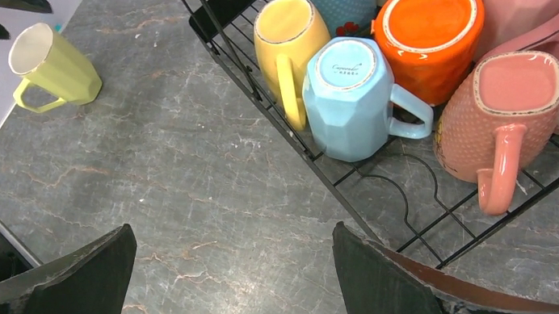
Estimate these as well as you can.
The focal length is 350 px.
What's the end-to-end length of the pink mug at x=501, y=113 in centimetres? Leave out the unit. -> 11.5
Can you tell whether the pink mug at x=501, y=113 is broader than 3.1 cm? -> Yes
How wide does the pale yellow cup at x=53, y=67 measure in centimetres? Leave out the unit. -> 10.2
How far does the camera sit from the light blue cup at x=350, y=90 in centimetres? Leave out the unit. -> 27.0
